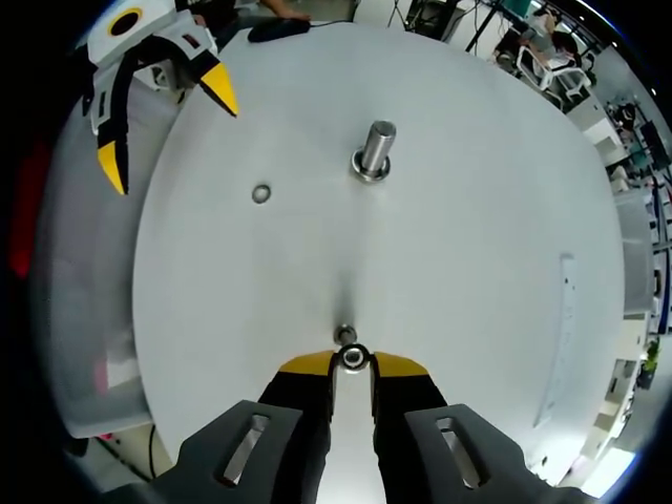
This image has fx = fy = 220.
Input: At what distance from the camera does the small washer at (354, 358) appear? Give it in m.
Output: 0.118 m
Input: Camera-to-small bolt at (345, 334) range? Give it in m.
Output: 0.170 m
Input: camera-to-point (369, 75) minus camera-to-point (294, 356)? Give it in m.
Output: 0.048 m
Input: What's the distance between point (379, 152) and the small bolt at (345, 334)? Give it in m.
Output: 0.145 m
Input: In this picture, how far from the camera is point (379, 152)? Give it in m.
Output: 0.157 m
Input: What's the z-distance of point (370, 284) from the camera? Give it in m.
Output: 0.188 m
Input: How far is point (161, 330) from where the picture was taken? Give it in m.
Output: 0.165 m
